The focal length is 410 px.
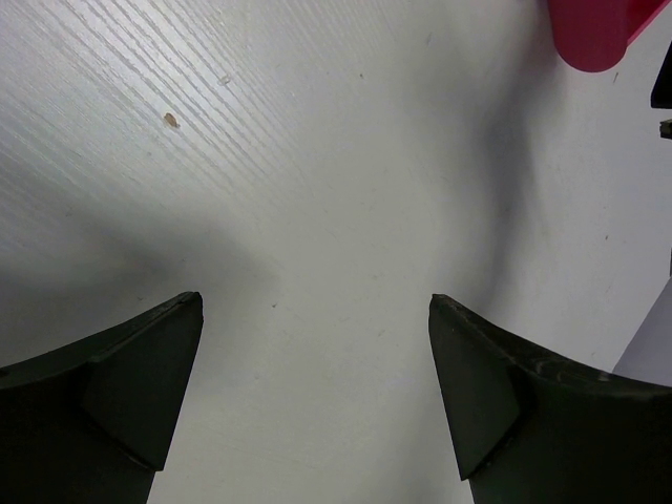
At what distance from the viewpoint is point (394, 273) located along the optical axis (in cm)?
28.5

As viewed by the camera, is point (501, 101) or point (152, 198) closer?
point (152, 198)

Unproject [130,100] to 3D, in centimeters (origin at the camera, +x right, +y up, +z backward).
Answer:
(-7.6, 6.0, -15.7)

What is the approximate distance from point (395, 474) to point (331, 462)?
0.334ft

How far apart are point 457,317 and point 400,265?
0.170 m

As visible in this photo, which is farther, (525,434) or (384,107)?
(384,107)

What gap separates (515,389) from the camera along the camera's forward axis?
3.13 inches

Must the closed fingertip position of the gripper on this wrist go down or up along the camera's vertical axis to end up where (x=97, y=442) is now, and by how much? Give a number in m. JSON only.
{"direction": "down", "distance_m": 0.022}

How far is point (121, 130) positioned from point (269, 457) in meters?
0.220

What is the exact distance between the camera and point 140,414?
0.103 metres

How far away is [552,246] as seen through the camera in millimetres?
421

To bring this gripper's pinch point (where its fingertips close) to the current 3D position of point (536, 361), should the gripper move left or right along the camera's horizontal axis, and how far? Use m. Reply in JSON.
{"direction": "right", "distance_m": 0.048}

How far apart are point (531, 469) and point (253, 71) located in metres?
0.175

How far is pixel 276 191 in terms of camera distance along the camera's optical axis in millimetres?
208

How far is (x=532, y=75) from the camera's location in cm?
30.2

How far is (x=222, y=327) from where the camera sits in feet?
0.710

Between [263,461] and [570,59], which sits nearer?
[263,461]

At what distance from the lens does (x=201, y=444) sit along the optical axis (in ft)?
0.770

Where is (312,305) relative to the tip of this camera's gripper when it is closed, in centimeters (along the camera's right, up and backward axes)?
(-0.4, -1.3, -10.0)

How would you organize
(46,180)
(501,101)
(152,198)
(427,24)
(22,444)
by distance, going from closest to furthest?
(22,444) → (46,180) → (152,198) → (427,24) → (501,101)

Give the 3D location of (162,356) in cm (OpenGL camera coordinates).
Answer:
(-4.7, -2.8, -11.6)

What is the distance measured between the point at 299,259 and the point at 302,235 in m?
0.014

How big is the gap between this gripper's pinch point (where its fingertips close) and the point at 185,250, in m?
0.075

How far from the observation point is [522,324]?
0.440 meters

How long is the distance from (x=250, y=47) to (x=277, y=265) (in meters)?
0.106

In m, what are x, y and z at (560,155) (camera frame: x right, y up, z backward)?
(0.208, 0.090, -0.367)

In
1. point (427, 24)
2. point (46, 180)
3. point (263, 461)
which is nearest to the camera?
point (46, 180)
